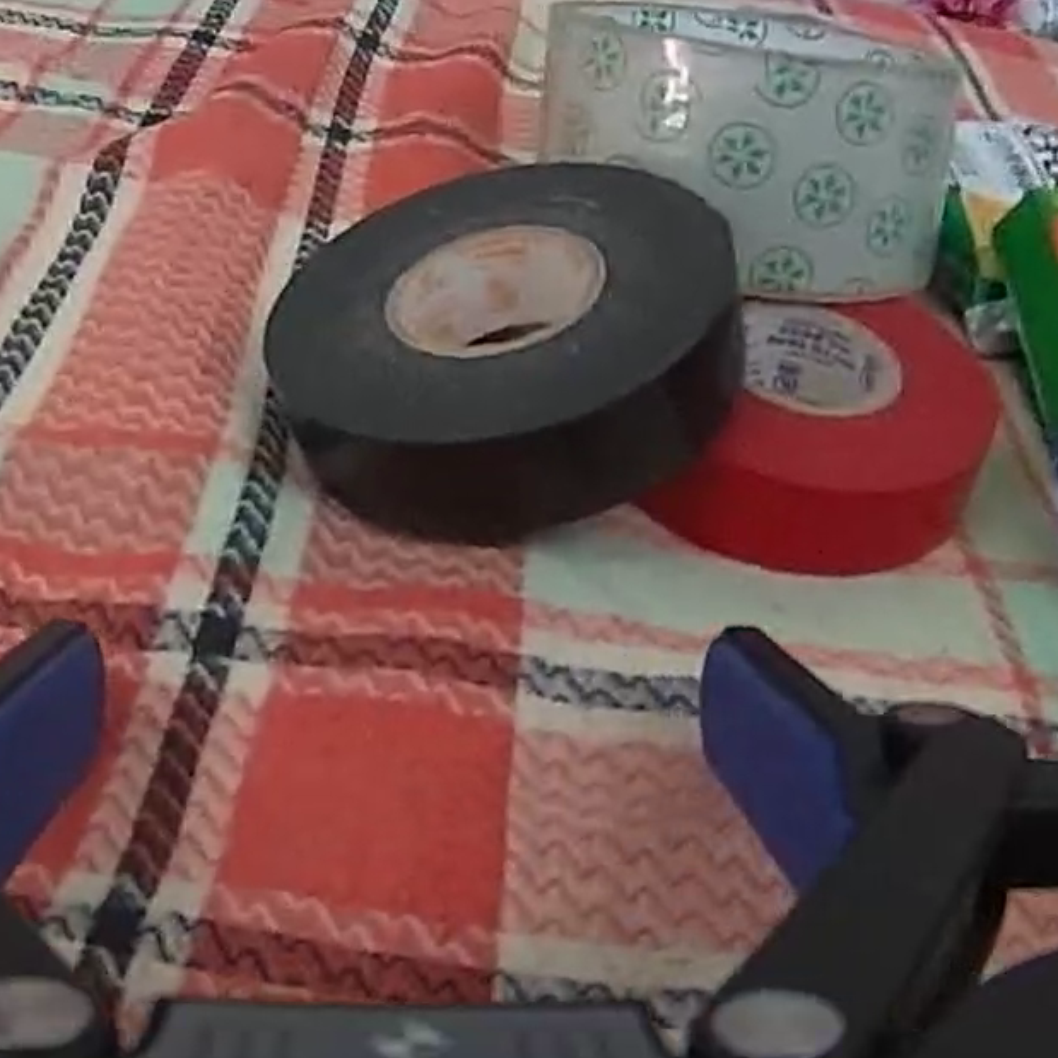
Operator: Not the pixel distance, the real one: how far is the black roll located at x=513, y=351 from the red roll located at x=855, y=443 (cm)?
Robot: 5.8 centimeters
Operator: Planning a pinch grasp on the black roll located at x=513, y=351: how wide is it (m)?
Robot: 0.069 meters
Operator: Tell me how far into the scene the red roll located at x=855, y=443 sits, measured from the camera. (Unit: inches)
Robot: 7.5 inches
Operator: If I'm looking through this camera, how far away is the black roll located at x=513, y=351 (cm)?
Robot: 18.3 centimeters
